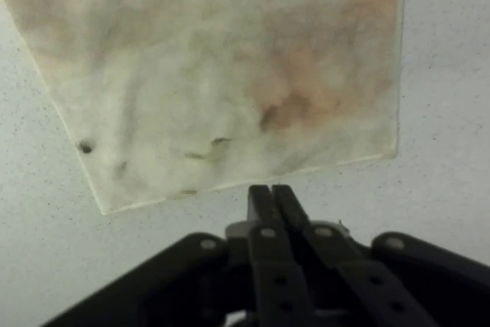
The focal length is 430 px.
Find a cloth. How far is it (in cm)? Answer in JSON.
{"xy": [187, 63], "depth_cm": 35.1}
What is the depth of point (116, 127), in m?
0.39
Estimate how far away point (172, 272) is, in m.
0.11
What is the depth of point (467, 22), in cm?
33.3
